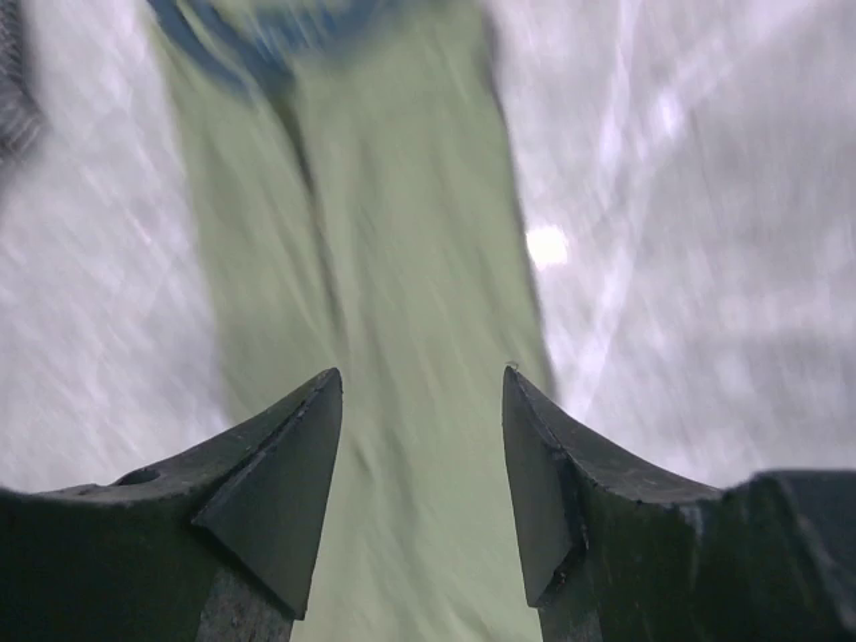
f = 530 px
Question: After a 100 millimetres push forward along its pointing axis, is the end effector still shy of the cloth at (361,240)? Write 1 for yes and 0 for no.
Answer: 1

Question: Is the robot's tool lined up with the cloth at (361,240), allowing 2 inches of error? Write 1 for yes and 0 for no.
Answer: 0

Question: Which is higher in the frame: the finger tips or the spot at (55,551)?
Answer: the finger tips

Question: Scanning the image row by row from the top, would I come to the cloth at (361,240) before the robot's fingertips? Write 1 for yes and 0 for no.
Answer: 1

